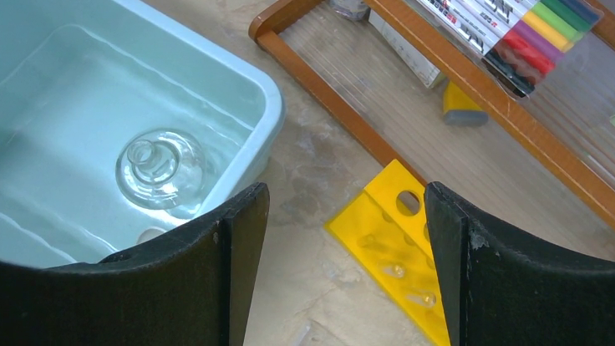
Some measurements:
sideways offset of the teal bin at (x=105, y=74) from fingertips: left: 10.5 inches
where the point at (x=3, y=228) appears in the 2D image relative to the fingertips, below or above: below
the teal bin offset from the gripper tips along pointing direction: 9.1 inches
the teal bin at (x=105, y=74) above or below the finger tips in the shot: above
